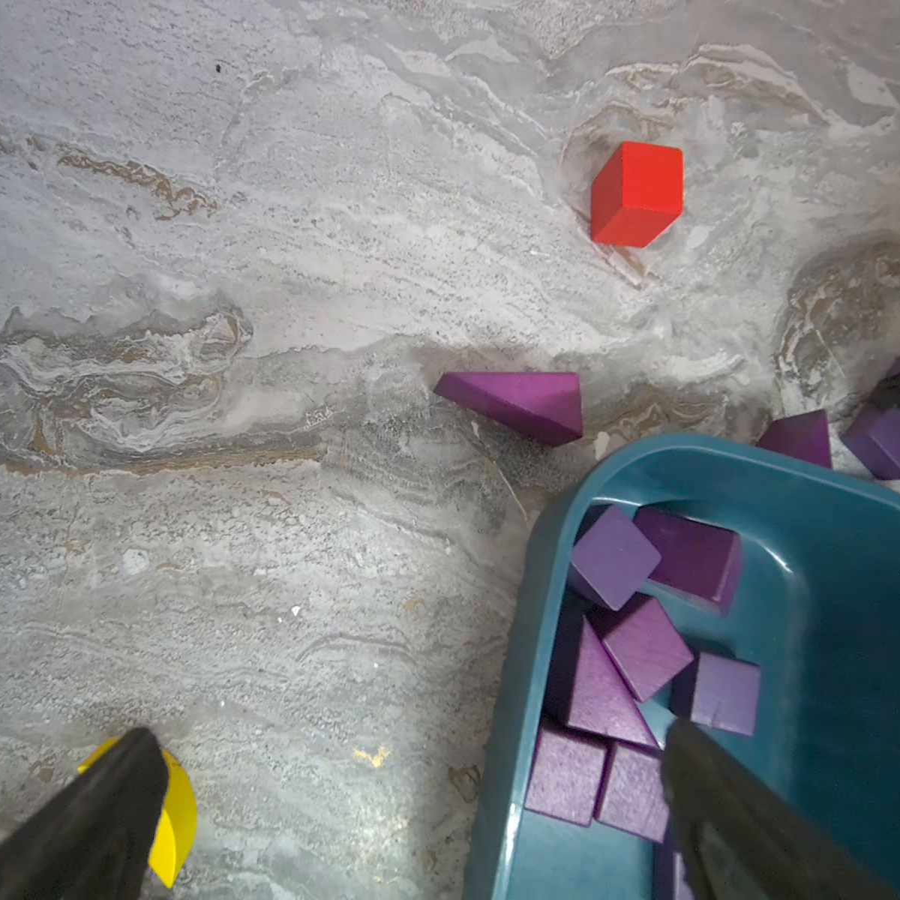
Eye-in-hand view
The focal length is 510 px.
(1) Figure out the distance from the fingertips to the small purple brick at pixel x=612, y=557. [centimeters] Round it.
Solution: ~13 cm
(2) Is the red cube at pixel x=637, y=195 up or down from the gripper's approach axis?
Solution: Up
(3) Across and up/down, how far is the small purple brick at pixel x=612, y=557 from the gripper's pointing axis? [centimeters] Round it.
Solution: Right: 8 cm and down: 4 cm
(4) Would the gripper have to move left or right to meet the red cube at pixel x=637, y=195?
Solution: Right
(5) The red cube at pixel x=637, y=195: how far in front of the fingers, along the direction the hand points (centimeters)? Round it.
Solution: ~18 cm
